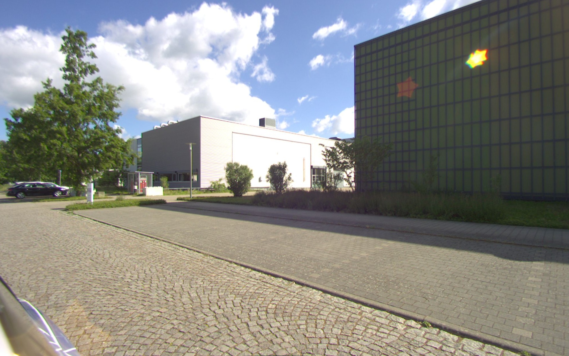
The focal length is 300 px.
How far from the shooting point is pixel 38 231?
881 cm

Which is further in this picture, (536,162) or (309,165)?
(309,165)

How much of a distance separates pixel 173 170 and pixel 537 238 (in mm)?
37618

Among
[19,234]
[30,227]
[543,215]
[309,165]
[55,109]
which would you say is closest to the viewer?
[19,234]

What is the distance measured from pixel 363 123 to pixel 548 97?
29.9 feet

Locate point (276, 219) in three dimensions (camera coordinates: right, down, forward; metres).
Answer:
(-0.13, 1.43, 10.29)

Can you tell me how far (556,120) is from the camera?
1322cm

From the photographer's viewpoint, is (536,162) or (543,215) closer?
(543,215)

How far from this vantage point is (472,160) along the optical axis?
15.4 meters

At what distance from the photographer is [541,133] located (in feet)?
44.4

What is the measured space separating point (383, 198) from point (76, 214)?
13450 millimetres

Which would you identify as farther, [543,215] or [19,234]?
[543,215]

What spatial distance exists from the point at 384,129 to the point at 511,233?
498 inches

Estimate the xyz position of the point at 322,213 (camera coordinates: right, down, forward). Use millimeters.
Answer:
(1709, 1405, 11857)

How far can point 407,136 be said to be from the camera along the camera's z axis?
17.7 m

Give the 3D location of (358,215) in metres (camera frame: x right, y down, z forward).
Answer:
(2.85, 1.36, 10.78)

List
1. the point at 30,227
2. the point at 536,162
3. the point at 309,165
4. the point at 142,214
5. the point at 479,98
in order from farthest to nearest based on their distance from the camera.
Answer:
1. the point at 309,165
2. the point at 479,98
3. the point at 536,162
4. the point at 142,214
5. the point at 30,227

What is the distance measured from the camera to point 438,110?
1658 centimetres

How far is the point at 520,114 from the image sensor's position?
1401 cm

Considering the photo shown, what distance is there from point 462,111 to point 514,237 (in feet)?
37.5

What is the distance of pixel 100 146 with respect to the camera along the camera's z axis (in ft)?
76.5

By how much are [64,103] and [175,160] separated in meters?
17.1

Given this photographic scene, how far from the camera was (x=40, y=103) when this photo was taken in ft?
72.1
